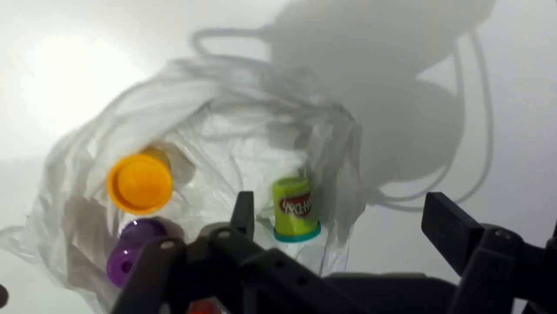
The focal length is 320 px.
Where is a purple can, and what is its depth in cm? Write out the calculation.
Position in the image: (131, 245)
Endpoints: (107, 276), (156, 219)
Size in the image = sqrt((156 - 107)^2 + (276 - 219)^2) = 75 px
Real size: about 6.6 cm
Distance from the camera = focal length * real size / size in the image = 320 * 6.6 / 75 = 28.2 cm
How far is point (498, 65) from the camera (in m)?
0.37
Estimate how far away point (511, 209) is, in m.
0.43
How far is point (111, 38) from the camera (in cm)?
27.3
